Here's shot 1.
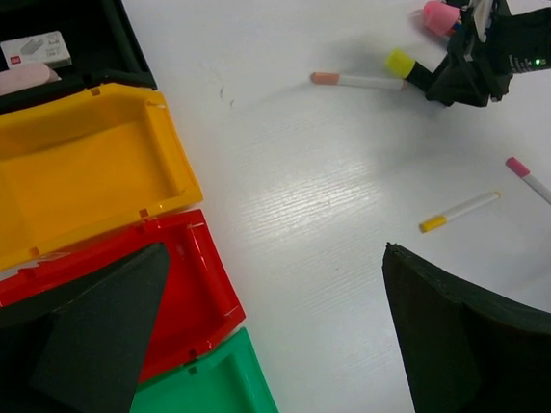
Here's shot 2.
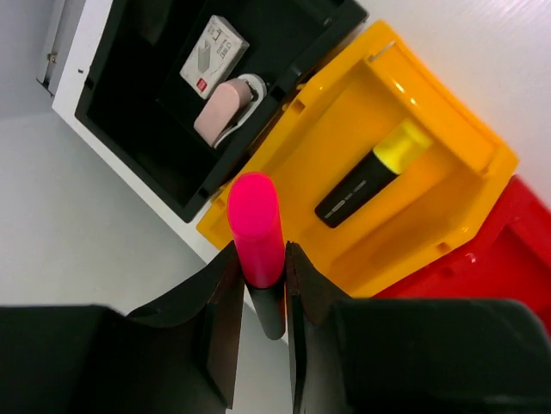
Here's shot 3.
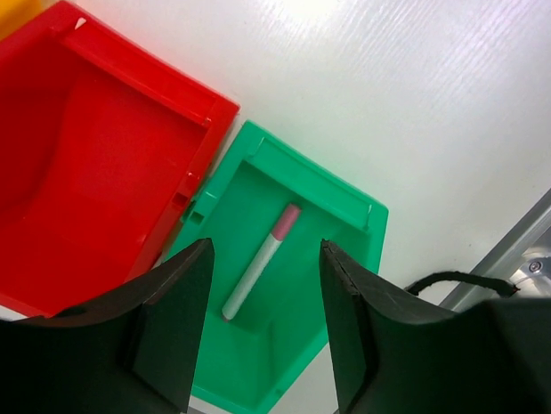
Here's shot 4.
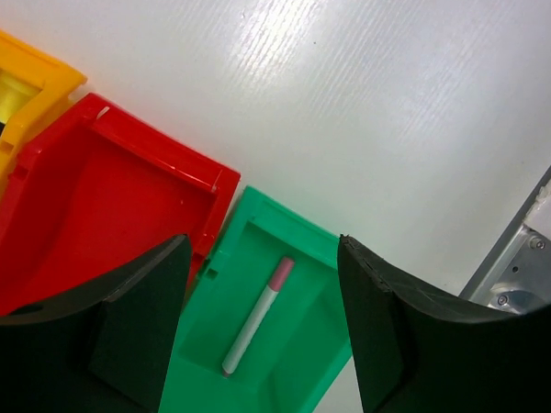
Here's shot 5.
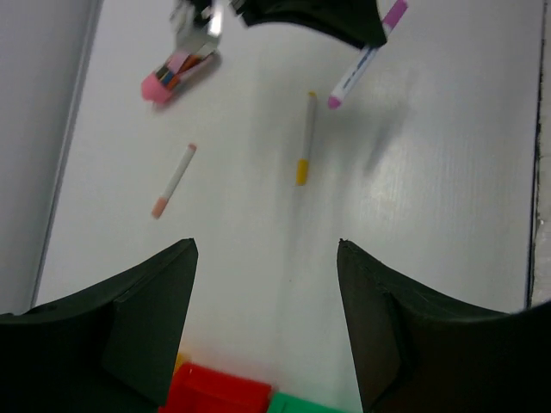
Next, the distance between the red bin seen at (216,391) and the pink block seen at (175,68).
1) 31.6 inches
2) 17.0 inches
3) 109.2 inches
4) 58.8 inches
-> 2)
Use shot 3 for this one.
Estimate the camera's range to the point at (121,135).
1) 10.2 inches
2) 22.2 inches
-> 1)
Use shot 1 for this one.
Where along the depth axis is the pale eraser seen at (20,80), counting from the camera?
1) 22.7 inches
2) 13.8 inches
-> 2)
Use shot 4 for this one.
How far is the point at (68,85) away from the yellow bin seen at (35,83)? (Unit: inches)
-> 0.7 inches
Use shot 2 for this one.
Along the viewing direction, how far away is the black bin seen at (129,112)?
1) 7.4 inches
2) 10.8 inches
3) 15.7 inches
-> 2)
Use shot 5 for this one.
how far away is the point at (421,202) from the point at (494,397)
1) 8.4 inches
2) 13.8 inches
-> 2)
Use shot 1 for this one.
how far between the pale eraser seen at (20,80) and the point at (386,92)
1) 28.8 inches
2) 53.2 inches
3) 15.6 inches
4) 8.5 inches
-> 3)
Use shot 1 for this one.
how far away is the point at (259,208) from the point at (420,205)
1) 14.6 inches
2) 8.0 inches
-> 2)
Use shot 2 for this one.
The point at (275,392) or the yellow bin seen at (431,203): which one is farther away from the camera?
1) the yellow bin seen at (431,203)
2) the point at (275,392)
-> 2)
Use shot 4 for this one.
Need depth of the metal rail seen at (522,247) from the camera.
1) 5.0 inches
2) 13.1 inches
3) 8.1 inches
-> 2)
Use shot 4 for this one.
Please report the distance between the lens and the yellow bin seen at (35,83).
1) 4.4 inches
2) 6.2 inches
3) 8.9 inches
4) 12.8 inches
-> 3)
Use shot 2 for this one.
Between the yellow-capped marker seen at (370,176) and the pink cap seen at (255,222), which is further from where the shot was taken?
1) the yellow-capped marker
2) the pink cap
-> 1)
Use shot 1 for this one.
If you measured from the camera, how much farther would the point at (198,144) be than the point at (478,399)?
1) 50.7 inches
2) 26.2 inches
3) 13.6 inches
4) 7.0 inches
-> 3)
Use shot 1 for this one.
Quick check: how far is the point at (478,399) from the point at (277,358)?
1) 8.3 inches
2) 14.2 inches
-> 2)
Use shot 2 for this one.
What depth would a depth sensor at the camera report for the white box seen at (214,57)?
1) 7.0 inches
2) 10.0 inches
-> 2)
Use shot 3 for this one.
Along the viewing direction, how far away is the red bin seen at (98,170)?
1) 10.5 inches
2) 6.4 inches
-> 1)
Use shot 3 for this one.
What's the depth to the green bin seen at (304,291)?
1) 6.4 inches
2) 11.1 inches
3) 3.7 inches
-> 2)
